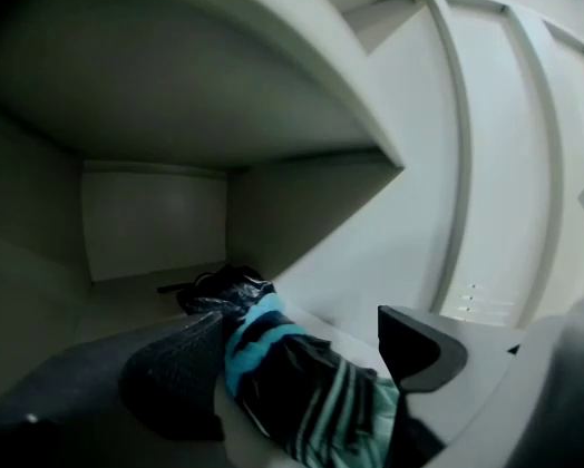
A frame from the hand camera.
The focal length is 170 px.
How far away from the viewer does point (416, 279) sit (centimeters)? 11.9 cm
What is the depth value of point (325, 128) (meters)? 0.101 m
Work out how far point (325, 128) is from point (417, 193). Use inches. 3.5 in
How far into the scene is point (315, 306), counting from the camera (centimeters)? 20.3 cm
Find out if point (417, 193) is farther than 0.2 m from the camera no
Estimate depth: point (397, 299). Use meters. 0.131 m
